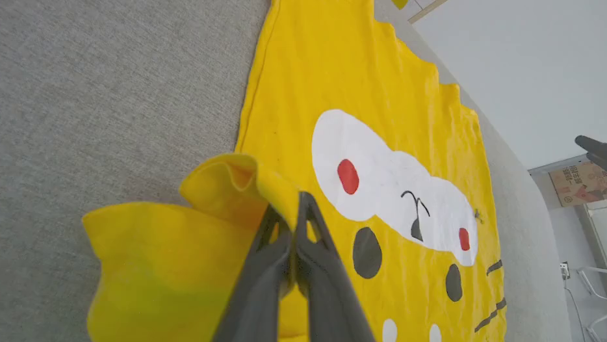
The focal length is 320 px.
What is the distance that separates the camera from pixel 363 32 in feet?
0.927

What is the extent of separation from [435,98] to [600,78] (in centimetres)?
127.8

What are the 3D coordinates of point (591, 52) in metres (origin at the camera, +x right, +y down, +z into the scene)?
(0.974, -0.402, 1.106)

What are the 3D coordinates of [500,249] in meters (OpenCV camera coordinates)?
(0.226, 0.091, 0.372)

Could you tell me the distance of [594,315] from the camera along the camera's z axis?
7.317ft

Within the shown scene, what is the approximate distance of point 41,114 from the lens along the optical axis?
0.383 ft

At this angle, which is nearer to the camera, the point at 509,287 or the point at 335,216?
the point at 335,216

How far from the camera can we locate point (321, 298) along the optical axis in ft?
0.222

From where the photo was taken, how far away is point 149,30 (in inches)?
6.07

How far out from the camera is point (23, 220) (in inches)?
4.22

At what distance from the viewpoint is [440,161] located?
0.314 m

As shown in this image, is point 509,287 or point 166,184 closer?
point 166,184

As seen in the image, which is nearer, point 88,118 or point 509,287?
point 88,118

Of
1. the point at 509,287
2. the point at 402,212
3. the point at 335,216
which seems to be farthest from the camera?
the point at 509,287

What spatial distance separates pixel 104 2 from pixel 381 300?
0.759 ft

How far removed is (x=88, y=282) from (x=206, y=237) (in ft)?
0.177

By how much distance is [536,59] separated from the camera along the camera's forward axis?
1171mm

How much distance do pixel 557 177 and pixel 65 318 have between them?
2.906 metres

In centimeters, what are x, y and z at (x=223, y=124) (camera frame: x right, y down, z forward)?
(-4.3, -2.5, 16.9)

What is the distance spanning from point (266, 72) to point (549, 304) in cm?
53.7

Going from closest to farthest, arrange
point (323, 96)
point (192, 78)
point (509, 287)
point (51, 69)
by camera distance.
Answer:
point (51, 69) → point (192, 78) → point (323, 96) → point (509, 287)

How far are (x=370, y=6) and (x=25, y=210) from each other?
299mm

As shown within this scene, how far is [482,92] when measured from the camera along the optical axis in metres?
1.335
